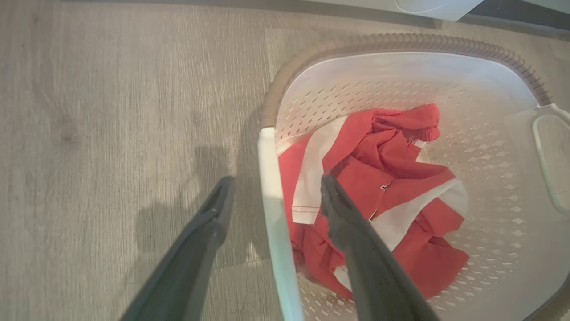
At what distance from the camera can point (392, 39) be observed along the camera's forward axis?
0.578 feet

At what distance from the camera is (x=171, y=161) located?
25.4cm

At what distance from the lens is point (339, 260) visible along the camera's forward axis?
0.21 meters

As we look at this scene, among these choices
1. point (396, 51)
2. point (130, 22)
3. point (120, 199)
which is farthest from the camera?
point (130, 22)

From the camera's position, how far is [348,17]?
1.153 ft

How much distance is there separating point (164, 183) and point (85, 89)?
14.5 cm

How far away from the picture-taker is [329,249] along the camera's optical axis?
21.6 cm

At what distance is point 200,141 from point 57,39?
21.3 cm

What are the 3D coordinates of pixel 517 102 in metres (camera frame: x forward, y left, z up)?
(0.211, -0.238, 0.053)

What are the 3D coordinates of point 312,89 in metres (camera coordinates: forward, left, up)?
(0.197, -0.026, 0.058)

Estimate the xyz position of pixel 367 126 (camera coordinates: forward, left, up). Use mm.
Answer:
(262, -100, 33)

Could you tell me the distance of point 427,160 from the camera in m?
0.31

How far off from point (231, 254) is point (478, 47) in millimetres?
319

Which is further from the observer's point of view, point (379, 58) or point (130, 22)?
point (130, 22)

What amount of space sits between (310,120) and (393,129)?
0.350ft

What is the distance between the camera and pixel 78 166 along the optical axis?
23.2 cm

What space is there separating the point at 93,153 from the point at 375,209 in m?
0.31

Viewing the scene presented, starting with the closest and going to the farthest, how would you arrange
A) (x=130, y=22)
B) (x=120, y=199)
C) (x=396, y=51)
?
(x=396, y=51) → (x=120, y=199) → (x=130, y=22)

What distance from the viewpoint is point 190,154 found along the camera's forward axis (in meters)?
0.26

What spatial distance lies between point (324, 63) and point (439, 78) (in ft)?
0.48

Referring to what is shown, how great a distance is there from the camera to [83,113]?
9.55 inches

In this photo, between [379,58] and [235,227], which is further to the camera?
[235,227]

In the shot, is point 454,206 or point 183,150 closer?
point 454,206
